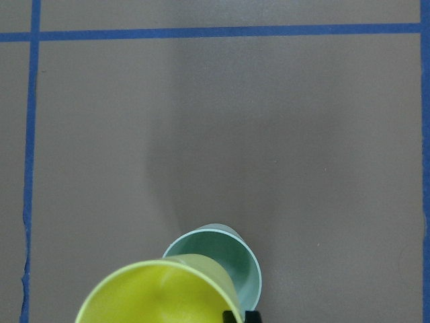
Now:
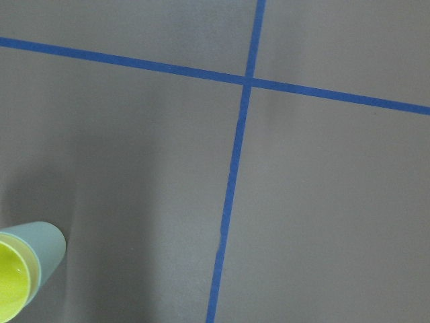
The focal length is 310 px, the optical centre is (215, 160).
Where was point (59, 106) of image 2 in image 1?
[214, 92]
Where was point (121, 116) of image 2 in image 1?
[284, 91]
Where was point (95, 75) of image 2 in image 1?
[249, 52]
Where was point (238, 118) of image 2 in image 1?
[423, 72]
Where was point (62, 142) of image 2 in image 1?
[223, 130]
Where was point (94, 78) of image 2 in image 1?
[248, 55]
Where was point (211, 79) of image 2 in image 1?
[383, 33]
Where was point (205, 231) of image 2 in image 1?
[403, 213]
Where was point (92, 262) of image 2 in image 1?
[273, 265]
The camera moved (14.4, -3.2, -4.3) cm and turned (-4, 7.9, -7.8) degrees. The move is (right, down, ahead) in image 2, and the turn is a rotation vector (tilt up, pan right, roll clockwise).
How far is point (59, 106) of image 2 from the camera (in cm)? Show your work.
Match in image 1: (214, 92)
Lens distortion: small
With the camera's turn undone = (214, 92) rotated by (4, -7.9, 7.8) degrees = (182, 66)
Parallax in x = 182 - 59 = 123 px
Pixels from centre = 182 - 215 = -33 px
Depth = (focal length × move right - pixels from centre × move ahead) / parallax = (310 × 14.4 - (-33) × (-4.3)) / 123 = (4464 - 141.9) / 123 = 4322.1 / 123 = 35.1 cm
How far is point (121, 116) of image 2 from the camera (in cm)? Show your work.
Match in image 1: (284, 91)
Lens distortion: small
With the camera's turn undone = (284, 91) rotated by (4, -7.9, 7.8) degrees = (251, 77)
Parallax in x = 251 - 121 = 130 px
Pixels from centre = 251 - 215 = 36 px
Depth = (focal length × move right - pixels from centre × move ahead) / parallax = (310 × 14.4 - 36 × (-4.3)) / 130 = (4464 - (-154.8)) / 130 = 4618.8 / 130 = 35.5 cm
